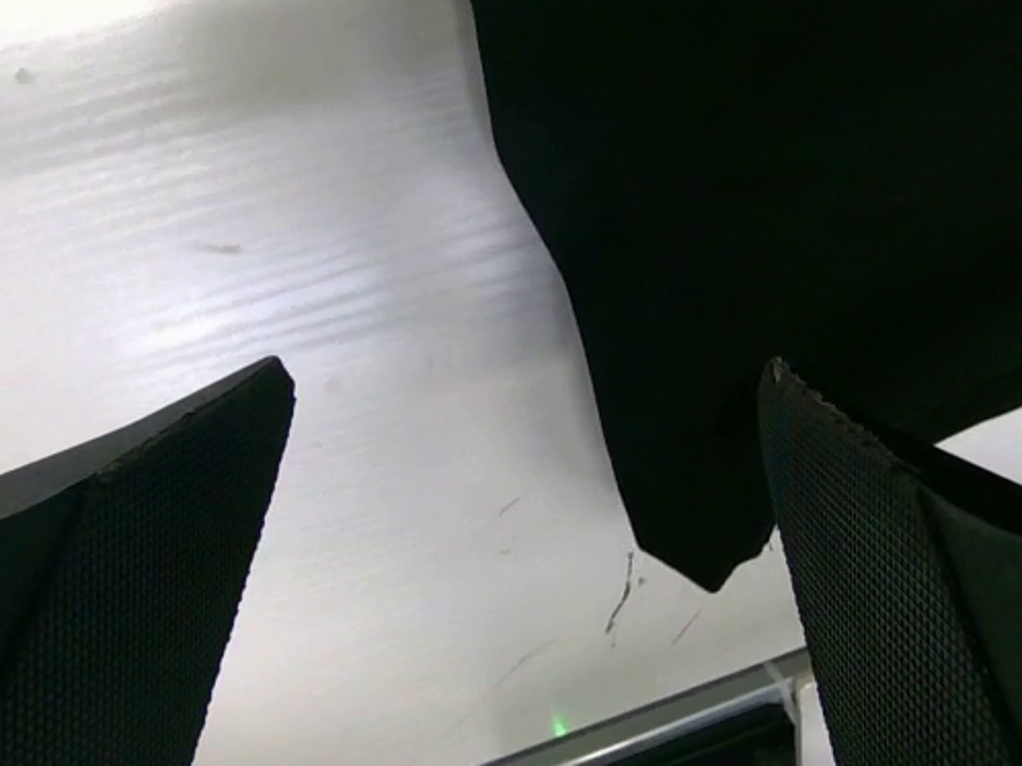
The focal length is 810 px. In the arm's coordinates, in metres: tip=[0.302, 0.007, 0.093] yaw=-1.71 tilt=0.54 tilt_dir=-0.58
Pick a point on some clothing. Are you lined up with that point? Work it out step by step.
Clothing: at (846, 52)
Spot straight below the gripper: (456, 224)
Offset right in the picture ≈ 0.110 m
Offset up in the picture ≈ 0.046 m
Picture right, in the arm's axes = (cos(yaw), sin(yaw)) = (cos(-1.71), sin(-1.71)) = (-0.139, -0.990)
Picture up, in the arm's axes = (-sin(yaw), cos(yaw)) = (0.990, -0.139)
Move = offset right × picture right + offset up × picture up = 0.110 × (-0.139, -0.990) + 0.046 × (0.990, -0.139) = (0.030, -0.115) m
Goal = tip + move = (0.302, 0.007) + (0.030, -0.115) = (0.332, -0.108) m
Length of the move = √(0.030² + (-0.115)²) = 0.119 m
Lined up (within 0.02 m)? 0.119 ≥ 0.02, so no
